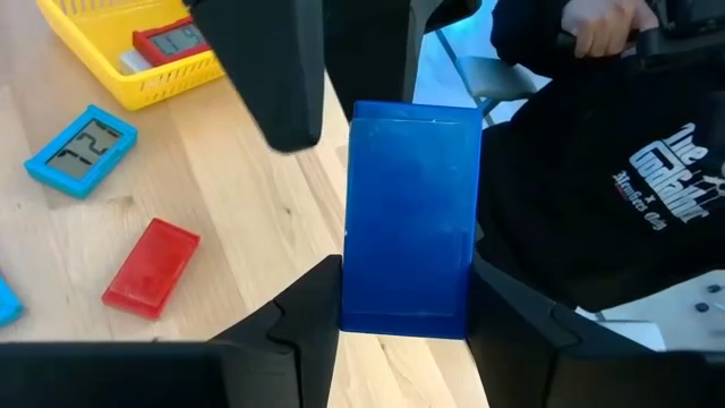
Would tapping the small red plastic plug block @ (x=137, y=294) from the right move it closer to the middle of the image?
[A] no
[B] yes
A
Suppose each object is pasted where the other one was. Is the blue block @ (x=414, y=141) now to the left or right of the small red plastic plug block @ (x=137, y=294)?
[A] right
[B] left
B
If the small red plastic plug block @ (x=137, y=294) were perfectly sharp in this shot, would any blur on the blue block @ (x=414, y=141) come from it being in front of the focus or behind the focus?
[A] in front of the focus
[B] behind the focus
A
